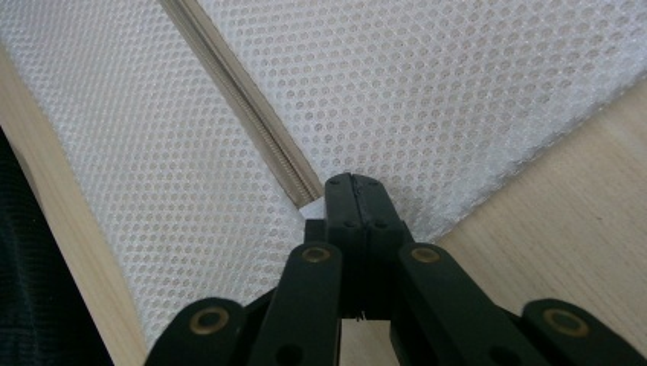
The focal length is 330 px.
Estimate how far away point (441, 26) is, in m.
0.110
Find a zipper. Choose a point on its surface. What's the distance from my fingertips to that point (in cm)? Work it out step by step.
Where the fingertips would meet: at (349, 202), depth ≈ 11.2 cm
Zipper: at (243, 98), depth ≈ 12.6 cm
Ahead = object depth - fingertip depth = 12.6 - 11.2 = 1.4 cm
Right of the fingertips ≈ -3.9 cm
Down from the fingertips ≈ -3.9 cm
Straight-line distance = √(ahead² + right² + down²) = √(1.4² + (-3.9)² + (-3.9)²) = 5.7 cm
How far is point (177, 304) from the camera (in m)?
0.128
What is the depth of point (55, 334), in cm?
14.1
